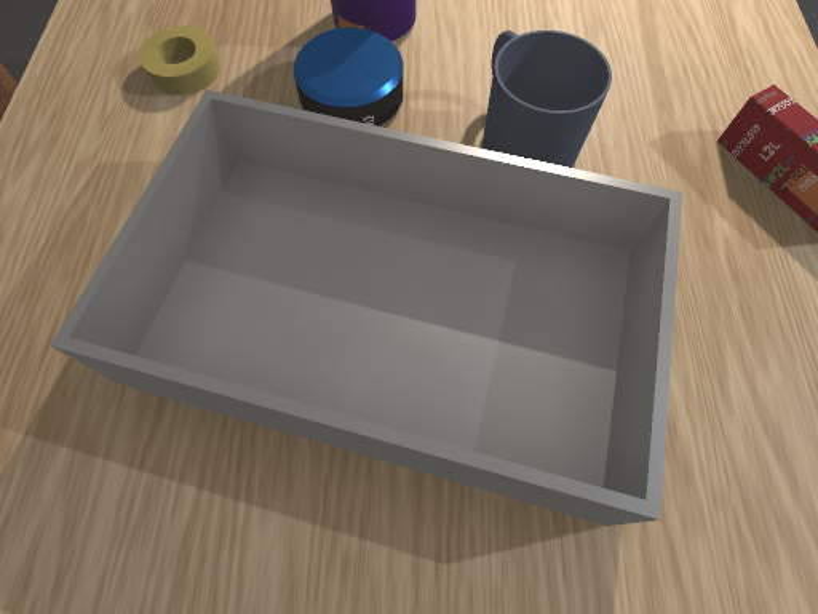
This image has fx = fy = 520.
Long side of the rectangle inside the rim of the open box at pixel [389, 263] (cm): 29.2
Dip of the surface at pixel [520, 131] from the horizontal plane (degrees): 89
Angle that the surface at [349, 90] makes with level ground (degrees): 1
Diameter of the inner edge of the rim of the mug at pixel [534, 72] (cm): 7.3
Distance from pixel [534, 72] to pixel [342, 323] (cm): 23.6
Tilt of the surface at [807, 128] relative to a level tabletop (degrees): 0
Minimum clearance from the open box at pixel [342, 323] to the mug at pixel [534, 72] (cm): 3.6
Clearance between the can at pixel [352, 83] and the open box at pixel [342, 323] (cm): 4.3
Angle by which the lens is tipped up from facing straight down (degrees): 25
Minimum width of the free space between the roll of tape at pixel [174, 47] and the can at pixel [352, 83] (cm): 7.5
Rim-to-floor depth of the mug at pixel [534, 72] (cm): 6.7
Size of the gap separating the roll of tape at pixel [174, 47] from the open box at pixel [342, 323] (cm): 8.2
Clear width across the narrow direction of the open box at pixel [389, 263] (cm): 17.3
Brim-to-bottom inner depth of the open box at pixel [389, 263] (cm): 6.0
